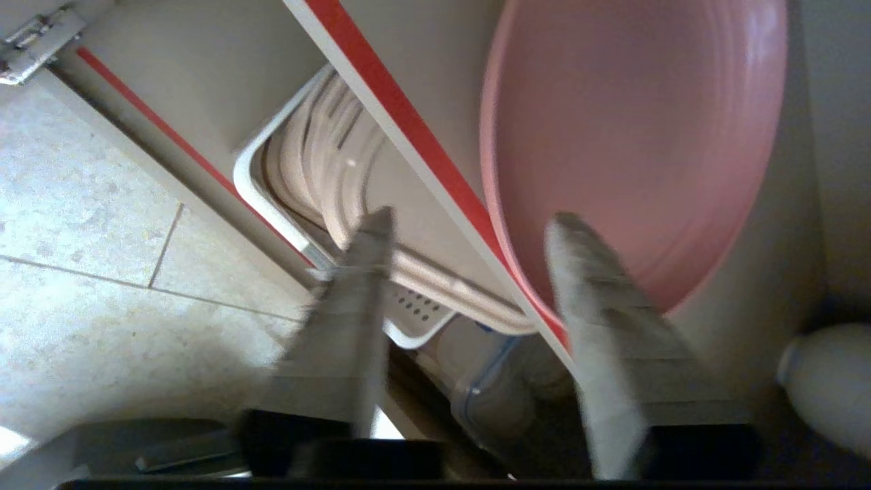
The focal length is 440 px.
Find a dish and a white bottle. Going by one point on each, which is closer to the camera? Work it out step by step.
Dish: pixel (633, 136), depth: about 21.5 cm
White bottle: pixel (826, 388), depth: about 37.5 cm
Depths: 21.5 < 37.5
Answer: dish
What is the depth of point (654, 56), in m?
0.207
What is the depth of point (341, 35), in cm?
13.7
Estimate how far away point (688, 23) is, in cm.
21.2
